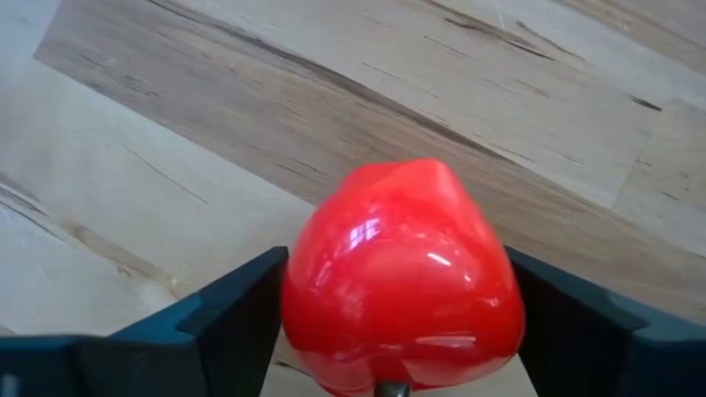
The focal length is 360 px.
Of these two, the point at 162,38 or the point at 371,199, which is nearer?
the point at 371,199

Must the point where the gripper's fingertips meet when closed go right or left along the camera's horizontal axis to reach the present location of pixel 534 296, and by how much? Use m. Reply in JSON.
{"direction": "right", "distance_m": 0.030}

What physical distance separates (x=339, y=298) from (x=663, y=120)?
0.409 ft

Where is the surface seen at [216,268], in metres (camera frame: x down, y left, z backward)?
(0.024, 0.050, -0.124)

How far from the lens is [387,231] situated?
0.075 m

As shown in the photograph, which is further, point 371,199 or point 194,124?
point 194,124

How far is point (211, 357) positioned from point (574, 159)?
121mm

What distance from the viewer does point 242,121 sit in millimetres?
124

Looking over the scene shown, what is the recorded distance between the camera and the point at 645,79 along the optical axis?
119 millimetres

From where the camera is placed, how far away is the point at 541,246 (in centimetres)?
11.9

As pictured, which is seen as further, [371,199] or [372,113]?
[372,113]

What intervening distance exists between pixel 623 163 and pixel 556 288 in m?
0.071

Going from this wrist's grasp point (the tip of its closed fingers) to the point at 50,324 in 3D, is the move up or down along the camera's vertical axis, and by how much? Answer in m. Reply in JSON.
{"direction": "down", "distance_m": 0.025}

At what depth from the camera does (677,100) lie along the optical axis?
11.9 cm

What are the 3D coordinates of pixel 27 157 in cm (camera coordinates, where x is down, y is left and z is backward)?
(-1.5, 11.9, -12.6)

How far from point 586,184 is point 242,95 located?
0.121m

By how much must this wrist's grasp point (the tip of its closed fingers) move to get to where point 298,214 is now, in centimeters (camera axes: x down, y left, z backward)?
(-1.4, 3.2, -1.4)

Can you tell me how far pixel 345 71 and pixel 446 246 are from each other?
3.01 inches

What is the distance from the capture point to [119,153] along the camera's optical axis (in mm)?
125

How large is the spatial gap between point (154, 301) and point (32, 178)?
0.062 meters

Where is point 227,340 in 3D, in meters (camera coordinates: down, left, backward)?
(0.027, 0.025, -0.068)

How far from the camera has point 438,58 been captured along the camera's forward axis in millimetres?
122

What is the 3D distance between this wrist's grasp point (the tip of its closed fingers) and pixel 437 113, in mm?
52

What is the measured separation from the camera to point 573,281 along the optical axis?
0.079 m

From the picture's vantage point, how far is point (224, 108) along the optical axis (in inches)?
4.89
